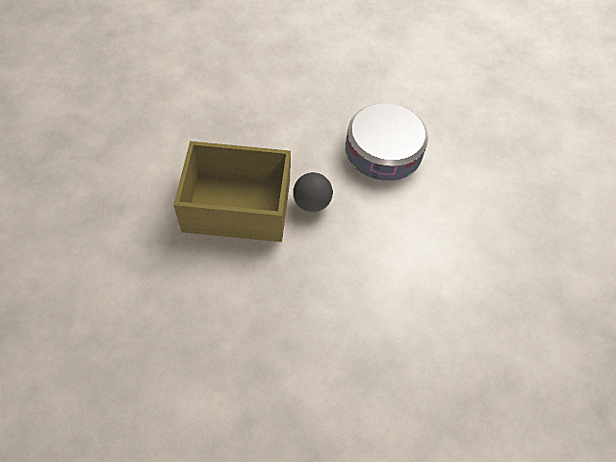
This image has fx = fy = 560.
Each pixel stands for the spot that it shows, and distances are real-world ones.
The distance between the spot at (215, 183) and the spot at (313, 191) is 11 centimetres.
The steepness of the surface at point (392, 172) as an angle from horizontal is 90 deg.
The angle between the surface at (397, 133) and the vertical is 90 deg.
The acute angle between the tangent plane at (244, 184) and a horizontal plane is 0 deg.
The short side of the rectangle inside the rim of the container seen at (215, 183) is 7 centimetres.
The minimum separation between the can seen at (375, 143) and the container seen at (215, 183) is 7 centimetres.
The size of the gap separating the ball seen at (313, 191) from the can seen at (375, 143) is 4 centimetres.
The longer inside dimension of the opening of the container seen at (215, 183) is 9 centimetres.
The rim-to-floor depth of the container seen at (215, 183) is 4 centimetres.
